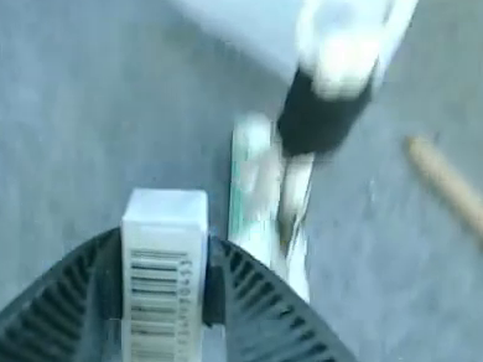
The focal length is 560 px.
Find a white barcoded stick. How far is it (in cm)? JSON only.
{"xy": [154, 256], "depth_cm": 11.7}
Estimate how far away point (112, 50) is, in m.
0.330
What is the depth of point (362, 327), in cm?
24.9
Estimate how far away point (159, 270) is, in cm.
11.8
